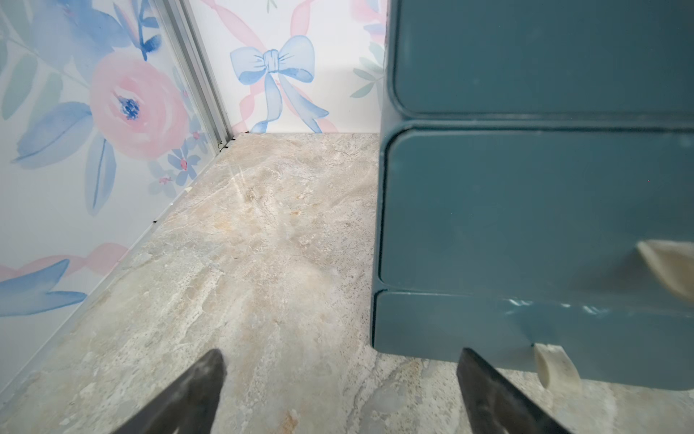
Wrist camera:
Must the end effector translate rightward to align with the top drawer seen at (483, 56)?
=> yes
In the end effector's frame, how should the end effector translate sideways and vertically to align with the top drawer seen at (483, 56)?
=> It's 3.7 centimetres right and 9.5 centimetres up in the gripper's frame.
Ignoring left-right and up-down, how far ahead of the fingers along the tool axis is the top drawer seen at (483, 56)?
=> Looks like 1.3 centimetres.
